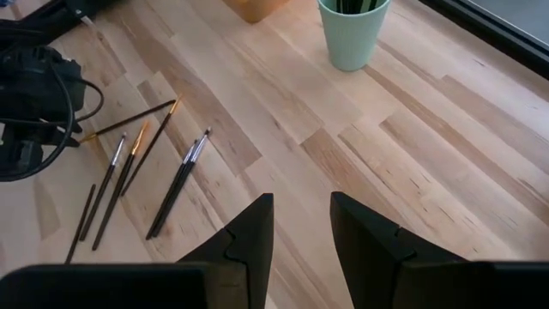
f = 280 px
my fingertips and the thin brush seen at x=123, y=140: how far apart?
0.378 metres
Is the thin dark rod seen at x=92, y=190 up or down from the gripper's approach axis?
down
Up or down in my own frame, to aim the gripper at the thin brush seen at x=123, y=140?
down
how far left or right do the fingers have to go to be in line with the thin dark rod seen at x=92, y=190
left: 0.268 metres
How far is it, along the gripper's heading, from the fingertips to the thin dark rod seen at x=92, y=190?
0.240 metres
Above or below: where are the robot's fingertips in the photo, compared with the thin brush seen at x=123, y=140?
below
